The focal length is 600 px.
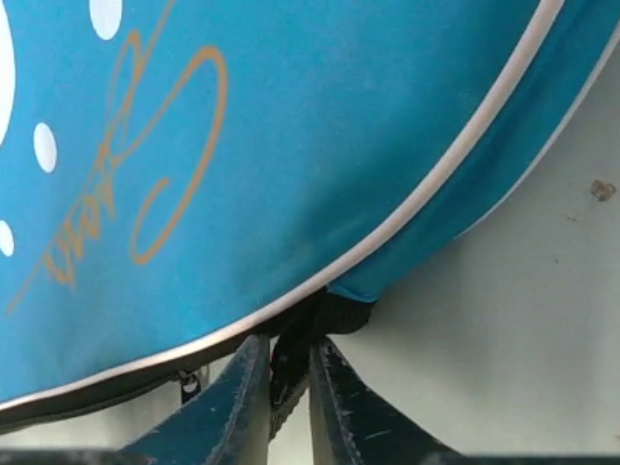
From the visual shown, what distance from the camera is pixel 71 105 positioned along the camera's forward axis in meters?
0.201

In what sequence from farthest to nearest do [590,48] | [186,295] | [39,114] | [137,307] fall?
1. [39,114]
2. [137,307]
3. [186,295]
4. [590,48]

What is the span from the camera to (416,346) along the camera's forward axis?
0.141m

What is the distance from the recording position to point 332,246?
13.2 centimetres

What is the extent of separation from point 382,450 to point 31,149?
195 mm

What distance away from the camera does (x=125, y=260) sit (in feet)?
0.626

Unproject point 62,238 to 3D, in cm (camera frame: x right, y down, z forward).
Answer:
(-9.2, 0.2, 22.1)

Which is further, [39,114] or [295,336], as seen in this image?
[39,114]

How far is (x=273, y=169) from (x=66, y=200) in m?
0.107

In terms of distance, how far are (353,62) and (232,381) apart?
0.067m

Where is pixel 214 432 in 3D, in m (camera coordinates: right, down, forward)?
(-0.014, 0.029, 0.085)

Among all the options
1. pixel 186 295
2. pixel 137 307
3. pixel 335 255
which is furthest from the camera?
pixel 137 307

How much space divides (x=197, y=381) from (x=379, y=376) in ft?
0.247

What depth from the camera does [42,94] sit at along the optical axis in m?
0.212

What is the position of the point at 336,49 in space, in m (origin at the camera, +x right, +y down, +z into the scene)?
(0.005, -0.037, 0.125)

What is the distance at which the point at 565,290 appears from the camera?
4.62 inches

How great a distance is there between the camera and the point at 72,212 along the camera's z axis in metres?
0.212

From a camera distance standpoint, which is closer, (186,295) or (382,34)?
(382,34)

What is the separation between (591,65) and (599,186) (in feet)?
0.070

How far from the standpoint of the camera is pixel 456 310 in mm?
133

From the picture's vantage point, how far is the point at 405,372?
144 millimetres

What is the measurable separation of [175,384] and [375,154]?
12.8 centimetres

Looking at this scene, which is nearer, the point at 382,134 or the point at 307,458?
the point at 382,134
